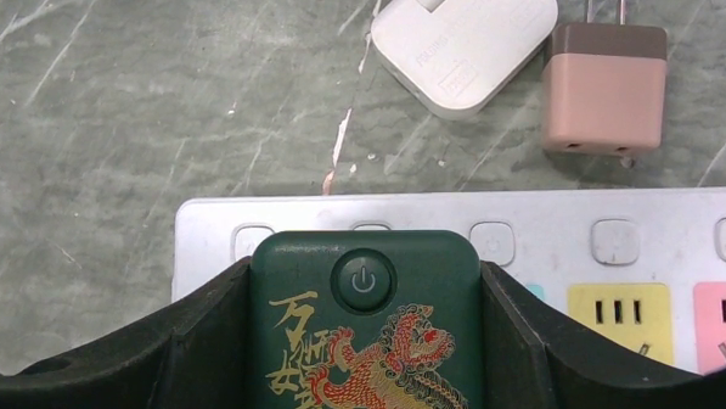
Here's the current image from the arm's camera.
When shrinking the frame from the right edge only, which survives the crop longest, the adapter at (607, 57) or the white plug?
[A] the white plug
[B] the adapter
A
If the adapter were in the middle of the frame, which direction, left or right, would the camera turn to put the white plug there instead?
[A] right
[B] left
B
